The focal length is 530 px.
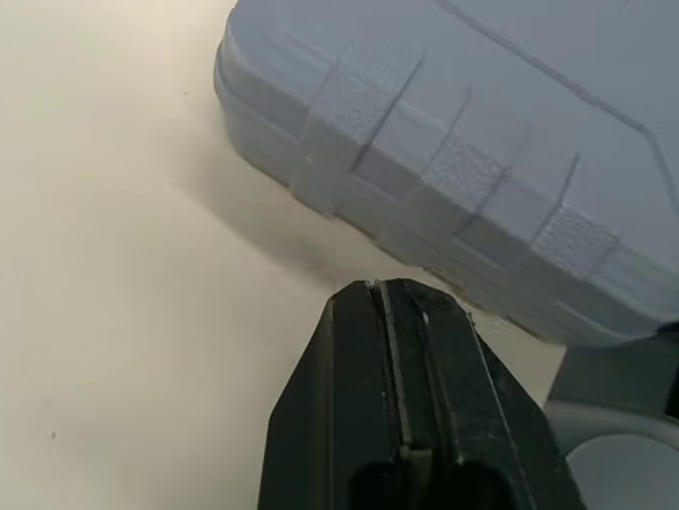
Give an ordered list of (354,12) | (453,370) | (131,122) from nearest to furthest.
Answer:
(453,370) → (354,12) → (131,122)

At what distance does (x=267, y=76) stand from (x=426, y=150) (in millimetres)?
31

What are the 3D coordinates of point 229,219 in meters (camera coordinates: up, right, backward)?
(0.009, -0.026, -0.128)

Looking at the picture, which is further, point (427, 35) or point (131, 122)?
point (131, 122)

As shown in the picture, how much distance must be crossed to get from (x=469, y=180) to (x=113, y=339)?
81 millimetres

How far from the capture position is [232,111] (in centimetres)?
11.0

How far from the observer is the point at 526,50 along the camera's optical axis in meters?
0.101

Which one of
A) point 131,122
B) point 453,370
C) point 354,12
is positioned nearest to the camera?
point 453,370

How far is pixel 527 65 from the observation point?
10.0cm

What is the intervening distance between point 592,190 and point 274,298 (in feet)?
0.233

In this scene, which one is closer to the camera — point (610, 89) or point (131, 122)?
point (610, 89)

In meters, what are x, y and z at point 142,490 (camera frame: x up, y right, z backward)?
(-0.048, -0.040, -0.108)

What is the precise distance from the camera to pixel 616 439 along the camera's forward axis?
218 millimetres

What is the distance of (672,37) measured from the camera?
0.359 feet

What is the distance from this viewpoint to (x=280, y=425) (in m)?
0.064

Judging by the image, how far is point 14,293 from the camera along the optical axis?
0.113 metres

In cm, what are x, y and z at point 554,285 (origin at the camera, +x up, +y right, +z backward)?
(-0.6, 4.2, -10.4)

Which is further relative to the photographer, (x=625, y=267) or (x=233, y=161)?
(x=233, y=161)

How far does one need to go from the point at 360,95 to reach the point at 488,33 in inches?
1.15

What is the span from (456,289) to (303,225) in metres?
0.040

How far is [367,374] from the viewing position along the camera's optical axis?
0.063 metres

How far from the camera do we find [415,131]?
9.3 cm
